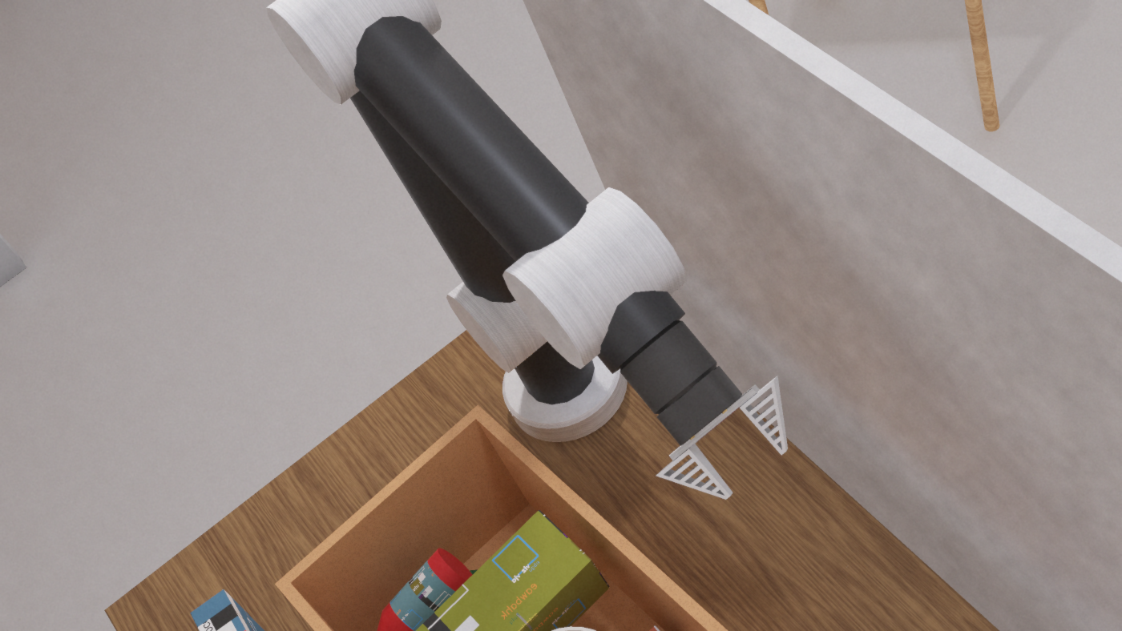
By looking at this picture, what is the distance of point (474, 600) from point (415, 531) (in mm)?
174

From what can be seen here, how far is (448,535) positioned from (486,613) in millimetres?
210

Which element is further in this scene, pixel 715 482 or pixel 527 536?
pixel 527 536

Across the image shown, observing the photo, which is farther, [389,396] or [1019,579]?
[389,396]

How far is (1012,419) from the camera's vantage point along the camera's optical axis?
51.70 inches

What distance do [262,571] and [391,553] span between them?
0.23 meters

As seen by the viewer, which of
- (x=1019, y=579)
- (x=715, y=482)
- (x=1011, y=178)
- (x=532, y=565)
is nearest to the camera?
(x=1011, y=178)

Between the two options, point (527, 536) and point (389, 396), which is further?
point (389, 396)

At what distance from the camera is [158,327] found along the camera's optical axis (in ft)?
11.22

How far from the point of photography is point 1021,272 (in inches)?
44.09

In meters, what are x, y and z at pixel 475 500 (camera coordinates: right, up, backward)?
(-0.087, -0.189, -1.666)

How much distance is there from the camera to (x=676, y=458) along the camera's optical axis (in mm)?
1329

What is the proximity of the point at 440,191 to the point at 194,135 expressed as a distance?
2384 millimetres

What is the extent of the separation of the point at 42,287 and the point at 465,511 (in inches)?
87.60

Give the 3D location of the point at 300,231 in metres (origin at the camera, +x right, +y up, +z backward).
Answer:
(-0.553, 0.179, -3.462)

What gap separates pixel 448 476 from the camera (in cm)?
162.0

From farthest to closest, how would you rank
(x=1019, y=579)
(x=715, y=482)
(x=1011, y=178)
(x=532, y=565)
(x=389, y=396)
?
(x=389, y=396), (x=1019, y=579), (x=532, y=565), (x=715, y=482), (x=1011, y=178)

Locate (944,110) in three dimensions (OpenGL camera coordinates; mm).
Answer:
(732, 391, -3114)

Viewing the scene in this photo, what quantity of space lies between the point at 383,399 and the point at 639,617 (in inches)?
17.38

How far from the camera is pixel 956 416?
55.94 inches

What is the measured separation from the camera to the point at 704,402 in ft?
4.27

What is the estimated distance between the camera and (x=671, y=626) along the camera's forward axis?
5.029 feet

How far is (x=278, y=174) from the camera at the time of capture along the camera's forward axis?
3593mm
